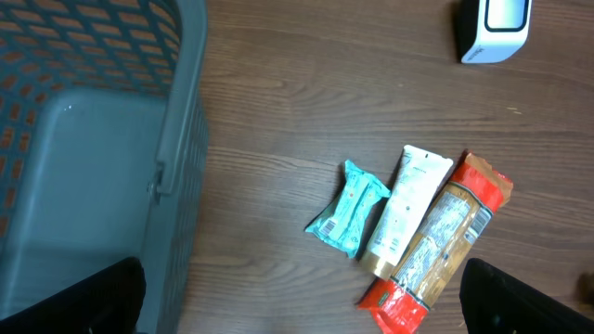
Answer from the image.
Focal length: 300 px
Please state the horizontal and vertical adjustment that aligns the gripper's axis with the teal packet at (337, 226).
right 56 mm, down 198 mm
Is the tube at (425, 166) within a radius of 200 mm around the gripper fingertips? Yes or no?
no
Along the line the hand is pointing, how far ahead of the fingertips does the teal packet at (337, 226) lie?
285 mm
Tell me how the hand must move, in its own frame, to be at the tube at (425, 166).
right 197 mm, down 131 mm, forward 350 mm
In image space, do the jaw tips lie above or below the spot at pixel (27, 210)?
below
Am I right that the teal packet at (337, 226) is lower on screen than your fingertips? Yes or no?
no
